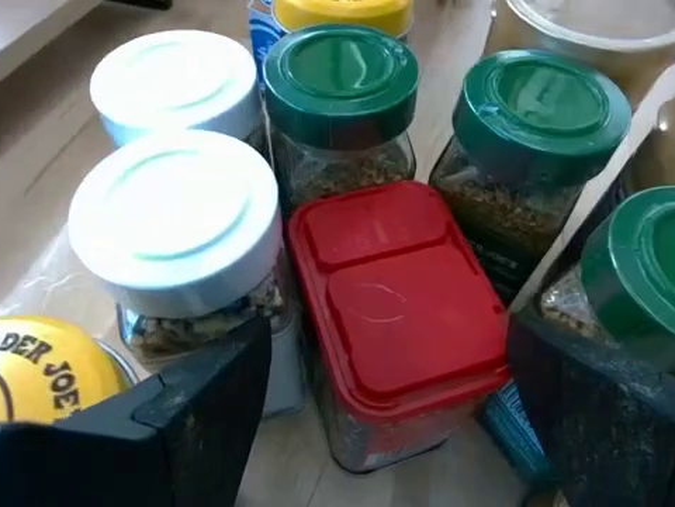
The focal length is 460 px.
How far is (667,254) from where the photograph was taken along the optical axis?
9.4 cm

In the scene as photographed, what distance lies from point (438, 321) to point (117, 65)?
106 mm

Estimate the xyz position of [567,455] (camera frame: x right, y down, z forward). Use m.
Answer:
(0.042, 0.037, 0.081)

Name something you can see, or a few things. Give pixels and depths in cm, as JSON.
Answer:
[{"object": "red-lidded jar", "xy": [397, 304], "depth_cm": 11.1}]

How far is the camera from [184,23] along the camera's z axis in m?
0.320

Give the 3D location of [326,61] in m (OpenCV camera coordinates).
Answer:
(-0.003, -0.054, 0.127)

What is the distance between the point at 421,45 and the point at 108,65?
0.801ft

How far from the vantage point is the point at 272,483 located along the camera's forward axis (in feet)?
0.532

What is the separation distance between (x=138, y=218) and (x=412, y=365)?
6.7 cm

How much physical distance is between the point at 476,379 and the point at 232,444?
0.185 feet

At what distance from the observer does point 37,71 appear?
28.5 centimetres

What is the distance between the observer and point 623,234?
9.6 centimetres

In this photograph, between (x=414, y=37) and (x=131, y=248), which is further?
(x=414, y=37)

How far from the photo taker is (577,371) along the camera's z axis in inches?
3.07

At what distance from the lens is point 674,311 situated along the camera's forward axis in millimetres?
88

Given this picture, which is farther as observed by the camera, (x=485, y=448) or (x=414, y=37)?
(x=414, y=37)

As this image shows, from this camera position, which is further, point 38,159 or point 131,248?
point 38,159

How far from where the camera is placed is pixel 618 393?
0.223ft
